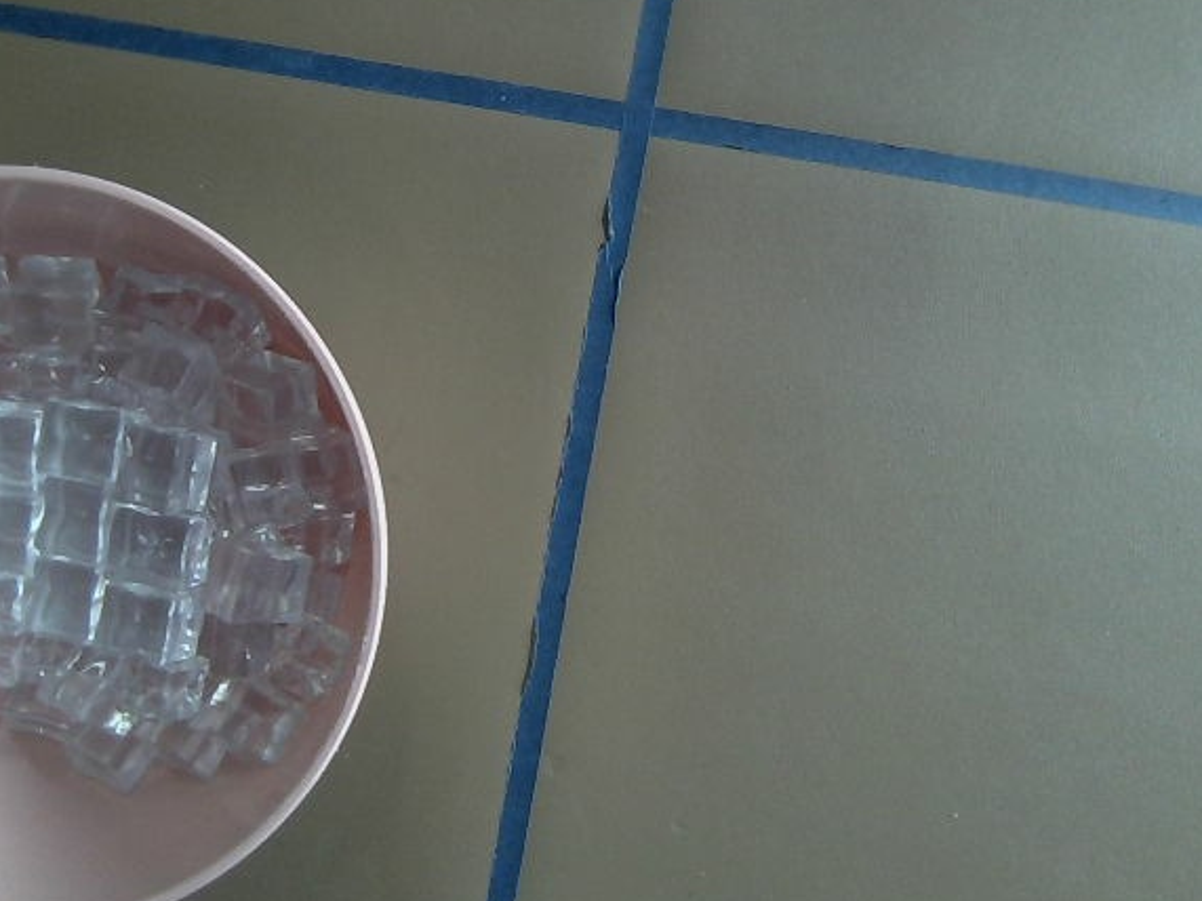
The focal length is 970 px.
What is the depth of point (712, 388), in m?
0.344
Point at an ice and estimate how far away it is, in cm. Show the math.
Location: (167, 459)
Edge pixels: (123, 460), (212, 477)
Span in the image = sqrt((212 - 123)^2 + (477 - 460)^2) = 91 px
True span ≈ 2.7 cm
Depth = focal length * true span / span in the image = 970 * 2.7 / 91 = 28.8 cm
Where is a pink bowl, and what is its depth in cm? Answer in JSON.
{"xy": [9, 845], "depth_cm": 29.1}
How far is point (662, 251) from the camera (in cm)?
34.3
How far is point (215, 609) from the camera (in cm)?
29.7
